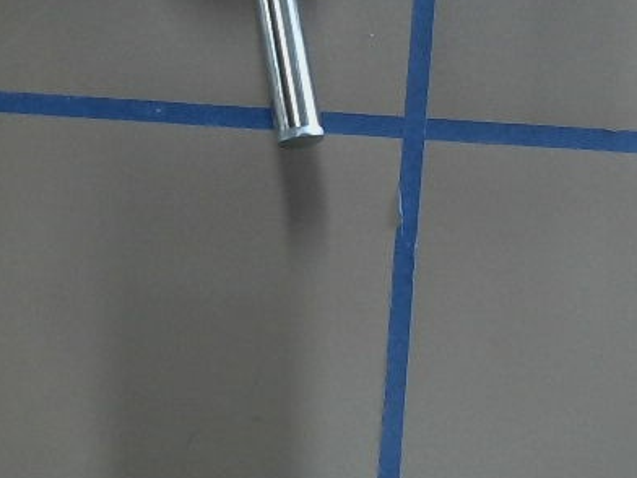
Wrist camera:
[request] From this vantage point, how far off is the point at (290,171) (m)? No need to be exact.
[reply] About 0.35m
[request] In this picture, how far from the camera is the point at (288,124) (m)? No need to be exact.
[reply] About 0.29m
[request] From where this photo was taken, how far away is the point at (400,238) (m)? No need to be exact.
[reply] About 0.34m
[request] I want to know how far the point at (496,41) is from the camera. Report lengths in m. No need to be exact.
[reply] About 0.34m
[request] From the camera, how far is the point at (158,182) (m)? No need to be exact.
[reply] About 0.35m
[request] quick q: the point at (213,363) under 0.9m from the cam? Return a boolean.
[reply] True
[request] Let me know the depth of the point at (95,273). Report lengths in m. No need to be exact.
[reply] About 0.35m
